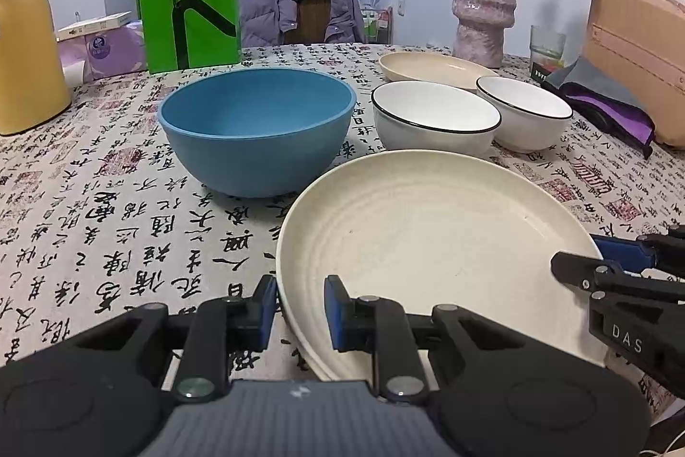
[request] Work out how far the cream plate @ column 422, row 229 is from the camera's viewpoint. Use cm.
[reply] About 22.1 cm
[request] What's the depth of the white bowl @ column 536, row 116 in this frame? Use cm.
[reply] About 28.7 cm
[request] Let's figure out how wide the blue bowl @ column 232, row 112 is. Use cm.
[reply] About 12.2 cm
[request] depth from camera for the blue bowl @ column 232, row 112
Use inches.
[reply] About 12.9 in
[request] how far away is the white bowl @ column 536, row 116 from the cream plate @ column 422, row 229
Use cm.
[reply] About 19.0 cm
